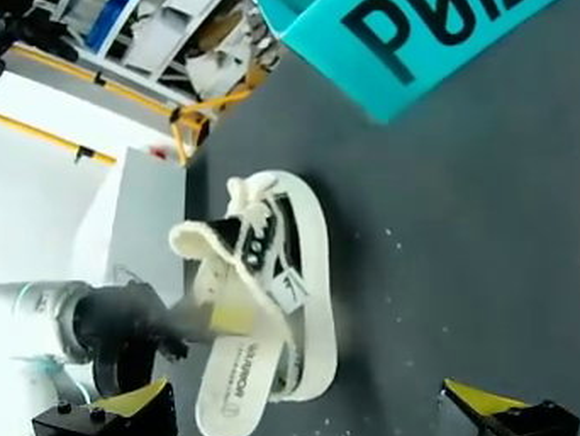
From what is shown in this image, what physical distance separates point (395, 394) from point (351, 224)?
17.0 centimetres

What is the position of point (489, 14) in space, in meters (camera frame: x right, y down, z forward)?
(0.185, -0.205, 0.267)

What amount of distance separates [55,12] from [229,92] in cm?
146.0

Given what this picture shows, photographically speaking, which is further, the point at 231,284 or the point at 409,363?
the point at 231,284

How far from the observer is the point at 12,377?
30.0cm

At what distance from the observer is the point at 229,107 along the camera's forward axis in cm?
230.4

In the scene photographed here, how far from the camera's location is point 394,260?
308 millimetres

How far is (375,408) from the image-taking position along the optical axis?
267 millimetres

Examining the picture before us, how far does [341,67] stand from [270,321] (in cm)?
23.9

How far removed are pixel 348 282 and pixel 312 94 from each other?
0.285 meters

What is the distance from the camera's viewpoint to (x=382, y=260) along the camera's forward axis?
0.317m

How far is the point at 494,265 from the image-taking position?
0.783 feet

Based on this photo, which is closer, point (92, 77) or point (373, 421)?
point (373, 421)

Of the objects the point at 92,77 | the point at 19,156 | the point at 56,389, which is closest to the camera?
the point at 56,389

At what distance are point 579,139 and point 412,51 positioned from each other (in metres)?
0.169

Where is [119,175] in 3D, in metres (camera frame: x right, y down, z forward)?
(-0.330, -0.090, 0.640)

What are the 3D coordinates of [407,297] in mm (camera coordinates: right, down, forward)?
(99, 66, 285)

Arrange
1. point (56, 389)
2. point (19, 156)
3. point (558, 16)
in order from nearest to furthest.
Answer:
point (558, 16) < point (56, 389) < point (19, 156)

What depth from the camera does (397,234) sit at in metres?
0.314

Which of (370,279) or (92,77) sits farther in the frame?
(92,77)

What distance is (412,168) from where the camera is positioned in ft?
1.068

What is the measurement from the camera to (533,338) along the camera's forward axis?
198 mm

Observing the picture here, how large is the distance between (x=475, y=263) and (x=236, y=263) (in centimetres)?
19.4
